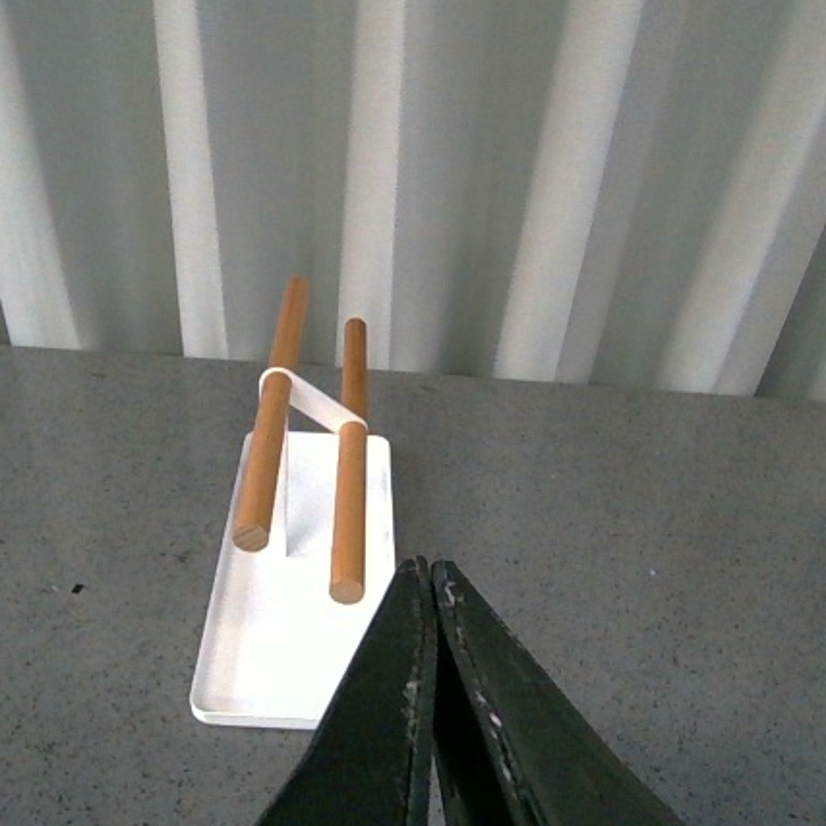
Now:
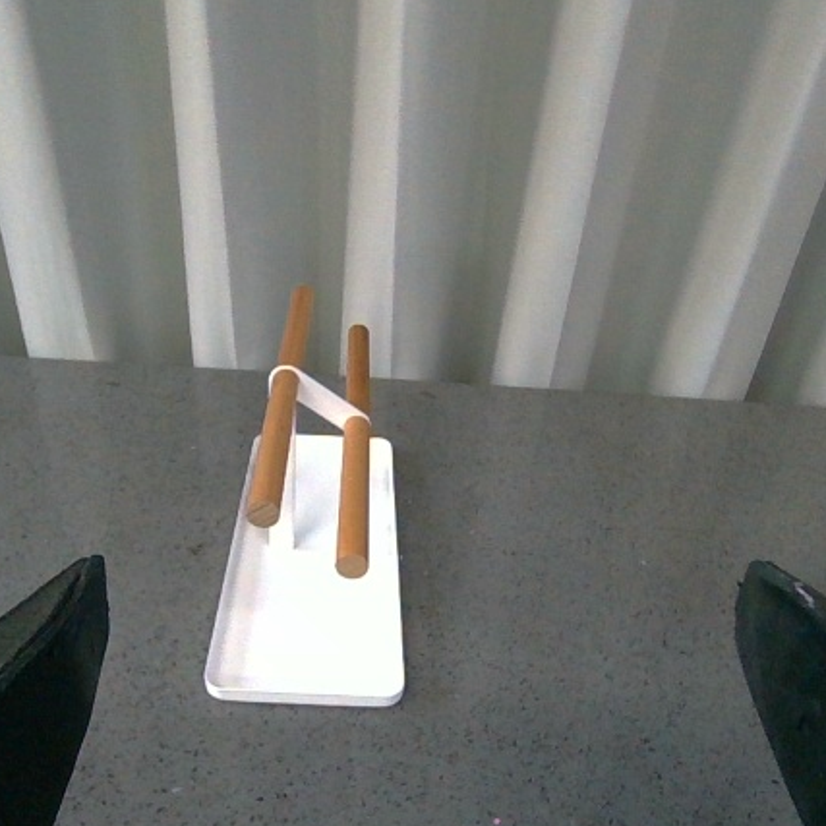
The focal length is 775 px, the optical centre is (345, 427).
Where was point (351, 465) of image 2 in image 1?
[346, 477]
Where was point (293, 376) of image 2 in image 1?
[285, 379]
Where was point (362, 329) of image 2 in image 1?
[359, 323]
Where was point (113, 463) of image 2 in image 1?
[97, 461]
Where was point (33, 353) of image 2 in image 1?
[16, 341]
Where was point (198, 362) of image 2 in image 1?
[188, 352]
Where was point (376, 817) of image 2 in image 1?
out of view
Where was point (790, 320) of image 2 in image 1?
[804, 313]
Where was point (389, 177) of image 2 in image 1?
[389, 160]
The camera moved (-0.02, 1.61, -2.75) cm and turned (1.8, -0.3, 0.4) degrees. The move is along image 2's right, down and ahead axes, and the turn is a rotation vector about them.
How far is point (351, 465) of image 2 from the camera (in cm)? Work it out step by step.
In image 1: (346, 477)
Lens distortion: small
With the camera's turn undone = (346, 477) rotated by (-1.8, 0.3, -0.4) degrees = (351, 501)
Shift in y = 501 − 465 = 36 px
Pixels from centre = 501 − 427 = 74 px
Depth = (focal length × move down − pixels from centre × move ahead) ÷ shift = (775 × 1.61 − 74 × (-2.75)) ÷ 36 = (1247.75 − (-203.5)) ÷ 36 = 1451.25 ÷ 36 = 40.3 cm
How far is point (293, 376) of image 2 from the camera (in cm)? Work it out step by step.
In image 1: (285, 379)
Lens distortion: small
With the camera's turn undone = (285, 379) rotated by (-1.8, 0.3, -0.4) degrees = (289, 404)
Shift in y = 404 − 376 = 28 px
Pixels from centre = 404 − 427 = -23 px
Depth = (focal length × move down − pixels from centre × move ahead) ÷ shift = (775 × 1.61 − (-23) × (-2.75)) ÷ 28 = (1247.75 − 63.25) ÷ 28 = 1184.5 ÷ 28 = 42.3 cm
